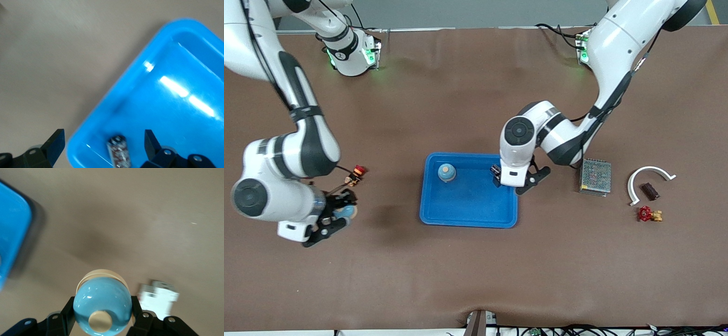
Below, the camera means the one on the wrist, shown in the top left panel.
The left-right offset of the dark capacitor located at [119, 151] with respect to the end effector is 19mm right.
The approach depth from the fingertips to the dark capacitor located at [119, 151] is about 29mm.
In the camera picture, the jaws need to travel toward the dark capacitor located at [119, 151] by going down.
